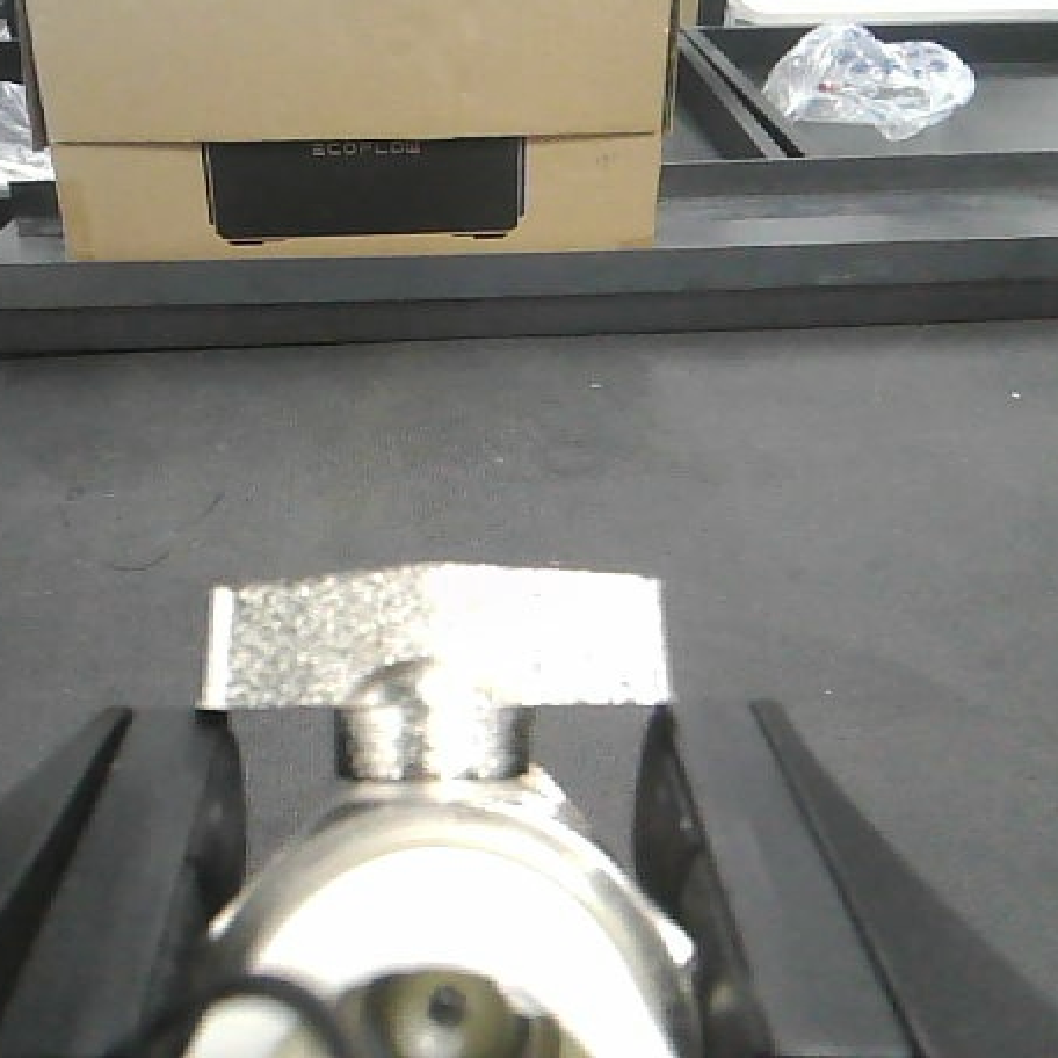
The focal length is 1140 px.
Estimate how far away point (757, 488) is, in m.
0.791
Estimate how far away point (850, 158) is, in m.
1.212
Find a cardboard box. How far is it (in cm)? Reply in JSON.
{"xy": [254, 100], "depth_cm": 86.7}
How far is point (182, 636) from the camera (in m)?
0.668
